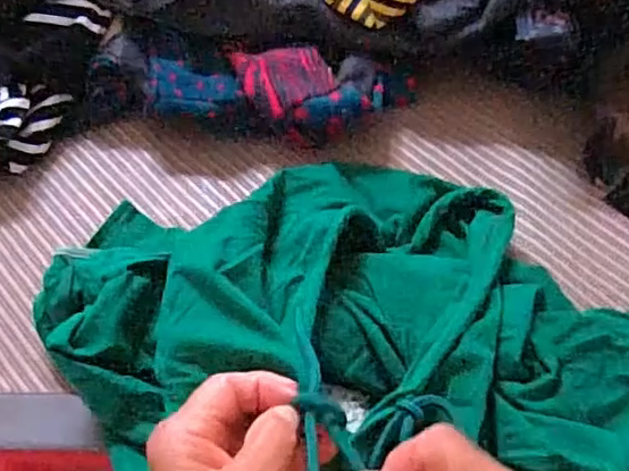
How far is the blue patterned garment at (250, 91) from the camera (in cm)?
58.6
